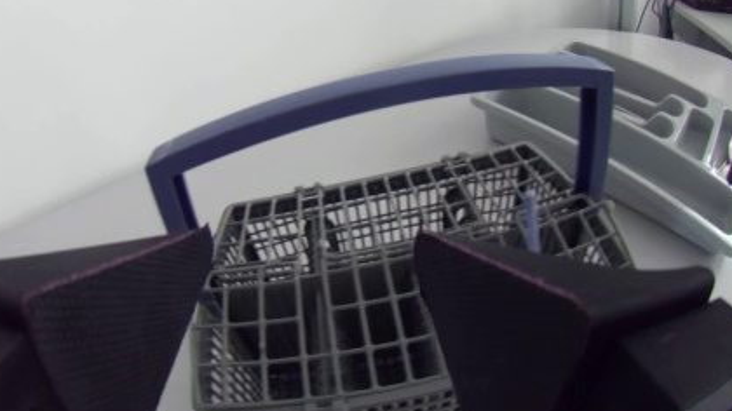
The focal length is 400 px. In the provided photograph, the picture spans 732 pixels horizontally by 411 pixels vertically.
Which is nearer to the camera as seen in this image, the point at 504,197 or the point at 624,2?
the point at 504,197

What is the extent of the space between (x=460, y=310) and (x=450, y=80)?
0.09 m

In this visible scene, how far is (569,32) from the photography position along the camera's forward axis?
0.73 meters

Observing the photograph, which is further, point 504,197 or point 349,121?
point 349,121

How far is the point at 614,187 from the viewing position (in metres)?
0.35

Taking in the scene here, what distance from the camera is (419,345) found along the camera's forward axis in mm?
168

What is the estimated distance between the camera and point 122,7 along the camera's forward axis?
1.359 feet

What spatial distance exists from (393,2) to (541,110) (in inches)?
13.79

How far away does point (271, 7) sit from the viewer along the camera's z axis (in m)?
0.53

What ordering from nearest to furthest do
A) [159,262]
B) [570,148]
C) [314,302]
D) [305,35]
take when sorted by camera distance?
[159,262], [314,302], [570,148], [305,35]

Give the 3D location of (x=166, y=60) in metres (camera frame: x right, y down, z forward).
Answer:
(-0.288, -0.204, 0.490)

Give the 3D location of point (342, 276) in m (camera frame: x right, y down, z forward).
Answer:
(-0.012, 0.037, 0.204)

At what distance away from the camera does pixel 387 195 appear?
246mm

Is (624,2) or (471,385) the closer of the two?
(471,385)

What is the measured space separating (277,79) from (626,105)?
1.780 feet

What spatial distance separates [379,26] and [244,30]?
0.813 ft

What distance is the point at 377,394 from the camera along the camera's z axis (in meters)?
0.15

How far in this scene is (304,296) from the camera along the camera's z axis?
198 mm

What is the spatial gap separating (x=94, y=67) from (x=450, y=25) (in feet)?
2.17

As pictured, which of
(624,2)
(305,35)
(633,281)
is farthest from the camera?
(624,2)

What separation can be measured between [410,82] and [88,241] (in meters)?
0.48

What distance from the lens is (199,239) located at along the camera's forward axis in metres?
0.10

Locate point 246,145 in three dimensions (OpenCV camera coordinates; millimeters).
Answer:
(-44, -22, 141)
